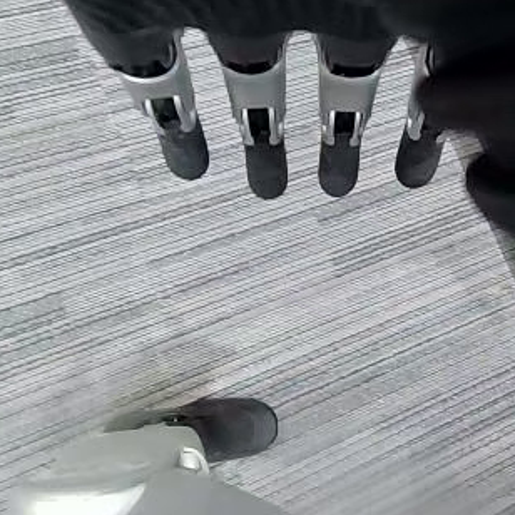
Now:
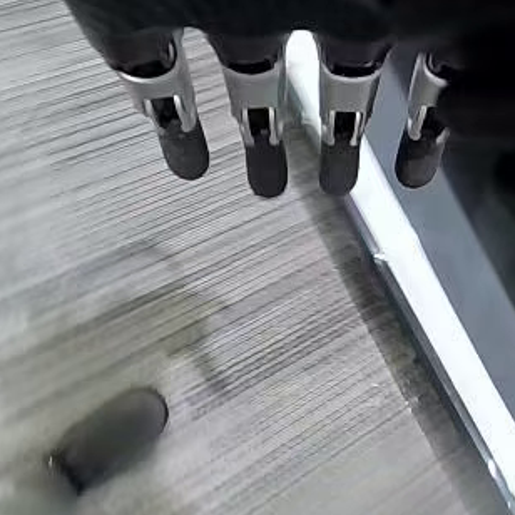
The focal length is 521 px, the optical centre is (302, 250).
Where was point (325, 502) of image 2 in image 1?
[445, 365]
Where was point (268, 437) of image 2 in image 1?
[399, 302]
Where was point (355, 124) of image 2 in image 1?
on the gripper
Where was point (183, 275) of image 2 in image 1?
hidden
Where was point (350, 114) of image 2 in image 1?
on the gripper
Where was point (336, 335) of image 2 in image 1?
[463, 226]
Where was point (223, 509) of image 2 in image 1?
[357, 355]
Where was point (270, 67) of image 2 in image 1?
on the gripper
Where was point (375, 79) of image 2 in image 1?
on the gripper
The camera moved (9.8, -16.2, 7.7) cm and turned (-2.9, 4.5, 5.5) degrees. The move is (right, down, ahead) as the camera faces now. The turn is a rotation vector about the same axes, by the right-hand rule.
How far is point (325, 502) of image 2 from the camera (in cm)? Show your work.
Match in image 1: (445, 365)
Lens distortion: small
Without the rotation = (445, 365) rotated by (2.9, -4.5, -5.5) degrees = (410, 324)
Disparity in y = 324 - 502 = -178 px
Pixels from centre = 324 - 250 = 74 px
Depth = (focal length × move down - pixels from centre × move ahead) / disparity = (521 × (-16.2) - 74 × 7.7) / (-178) = (-8440.2 - 569.8) / (-178) = -9010 / (-178) = 50.6 cm
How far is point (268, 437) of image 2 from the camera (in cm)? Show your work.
Match in image 1: (399, 302)
Lens distortion: small
Without the rotation = (399, 302) rotated by (2.9, -4.5, -5.5) degrees = (360, 268)
Disparity in y = 268 - 437 = -169 px
Pixels from centre = 268 - 250 = 18 px
Depth = (focal length × move down - pixels from centre × move ahead) / disparity = (521 × (-16.2) - 18 × 7.7) / (-169) = (-8440.2 - 138.6) / (-169) = -8578.8 / (-169) = 50.8 cm
